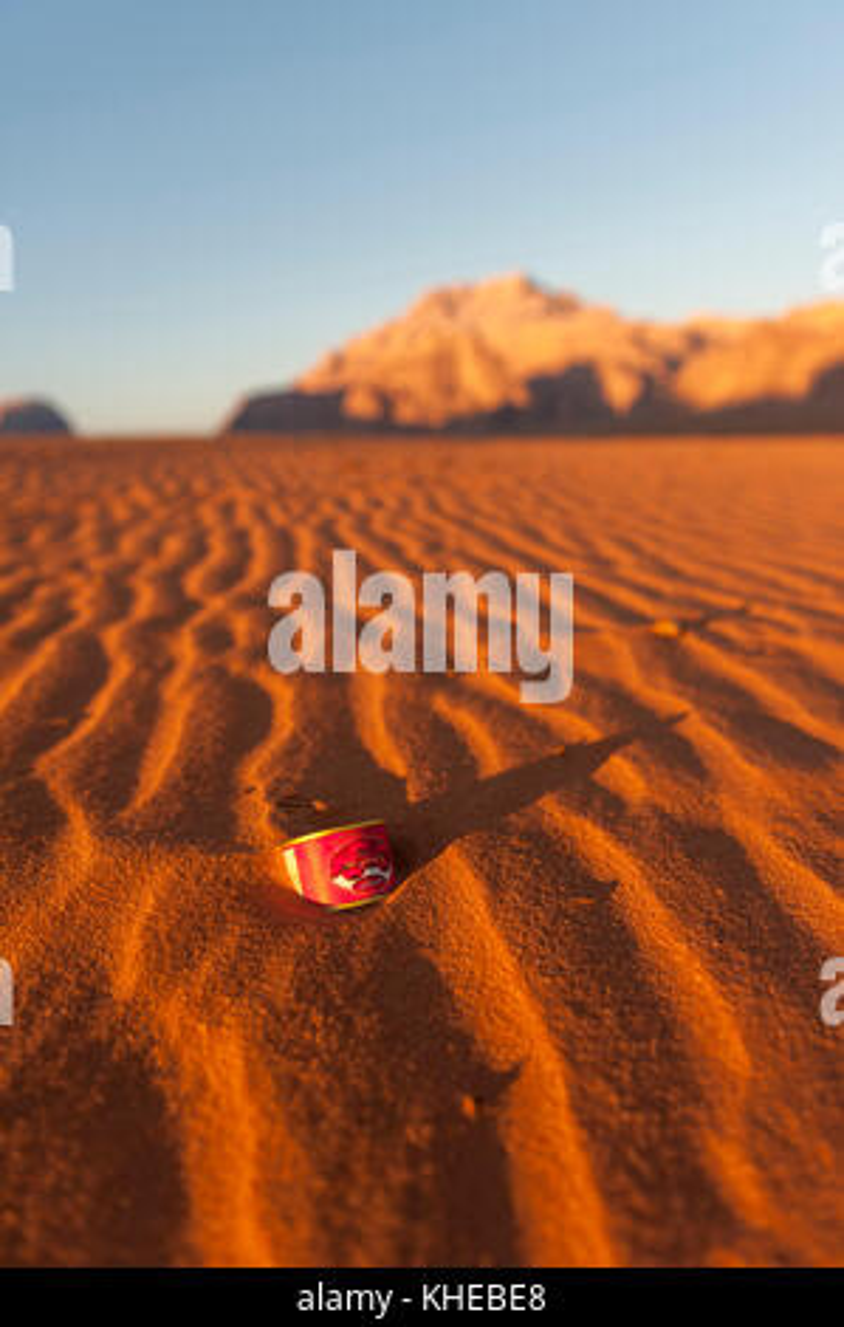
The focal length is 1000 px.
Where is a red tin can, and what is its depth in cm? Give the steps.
Pixel: (342, 865)
Opposite edges: (286, 868), (393, 862)
Size in pixels = √((393 - 286)² + (868 - 862)²) = 107 px
True size ≈ 8.1 cm
Distance from the camera = focal length × true size / size in pixels = 1000 × 8.1 / 107 = 75.7 cm
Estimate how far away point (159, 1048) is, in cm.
63.5
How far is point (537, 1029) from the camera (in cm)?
64.2
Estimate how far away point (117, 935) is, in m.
0.72
